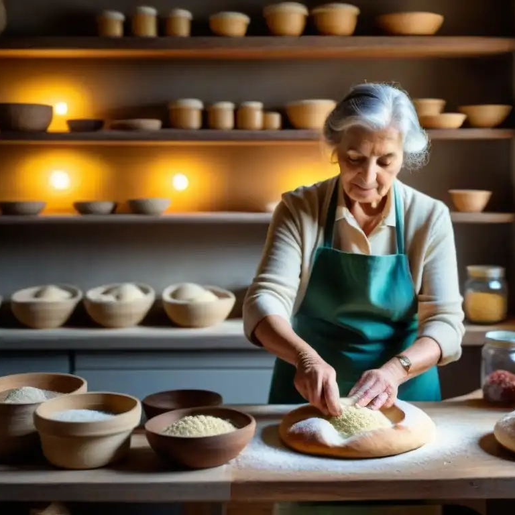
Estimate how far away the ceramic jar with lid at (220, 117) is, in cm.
338.7
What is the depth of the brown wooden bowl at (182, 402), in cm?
187.1
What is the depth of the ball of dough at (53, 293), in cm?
344.7
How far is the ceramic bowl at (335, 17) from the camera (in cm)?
331.6
